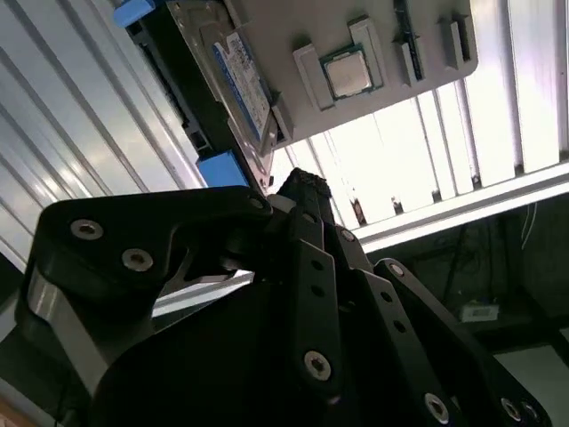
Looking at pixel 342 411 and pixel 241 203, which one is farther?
pixel 241 203

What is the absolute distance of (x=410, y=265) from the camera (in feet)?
4.643

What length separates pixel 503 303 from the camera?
4.973ft

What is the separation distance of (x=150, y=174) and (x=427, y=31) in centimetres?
28.5

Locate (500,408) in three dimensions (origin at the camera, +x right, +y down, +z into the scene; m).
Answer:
(0.047, 0.043, 0.076)

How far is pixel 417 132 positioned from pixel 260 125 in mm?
174

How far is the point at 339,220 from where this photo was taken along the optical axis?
383 millimetres

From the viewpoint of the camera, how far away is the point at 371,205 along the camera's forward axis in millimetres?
371

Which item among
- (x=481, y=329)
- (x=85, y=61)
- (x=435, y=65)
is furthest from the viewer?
(x=481, y=329)

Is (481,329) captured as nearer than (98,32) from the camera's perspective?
No

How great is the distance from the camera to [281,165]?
35.1 cm

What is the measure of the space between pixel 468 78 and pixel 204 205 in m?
0.295

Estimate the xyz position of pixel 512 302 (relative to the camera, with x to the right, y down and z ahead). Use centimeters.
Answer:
(99.2, 38.9, 150.8)

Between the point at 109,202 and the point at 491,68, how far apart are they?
32.8 centimetres

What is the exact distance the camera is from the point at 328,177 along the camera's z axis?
357 mm

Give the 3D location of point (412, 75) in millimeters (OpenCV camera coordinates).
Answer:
(101, -107, 273)

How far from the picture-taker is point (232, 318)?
75 mm

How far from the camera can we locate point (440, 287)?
4.799 ft

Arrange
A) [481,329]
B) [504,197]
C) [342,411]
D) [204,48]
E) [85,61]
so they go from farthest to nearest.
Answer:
[481,329] > [504,197] > [85,61] > [204,48] > [342,411]

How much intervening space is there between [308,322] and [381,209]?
31.8cm

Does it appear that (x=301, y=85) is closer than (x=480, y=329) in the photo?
Yes

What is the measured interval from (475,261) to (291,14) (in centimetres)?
141.4

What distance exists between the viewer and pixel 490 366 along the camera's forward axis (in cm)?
8.9
